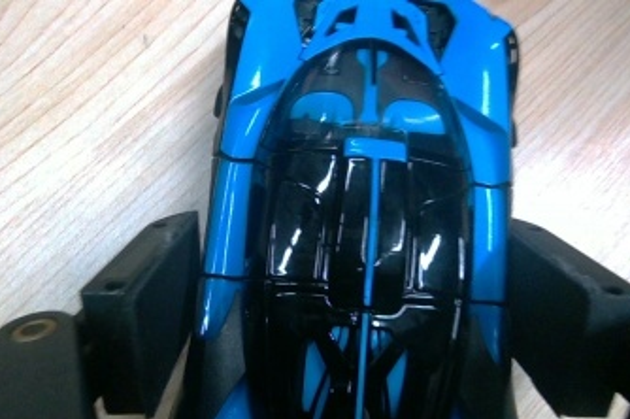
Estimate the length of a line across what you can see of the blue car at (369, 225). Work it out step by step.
True size ~ 5.7 cm
Endpoints: (208, 225), (506, 225)
Apparent size = 506 - 208 = 298 px
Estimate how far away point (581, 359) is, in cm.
6.5
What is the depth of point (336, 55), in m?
0.078
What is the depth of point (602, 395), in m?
0.067
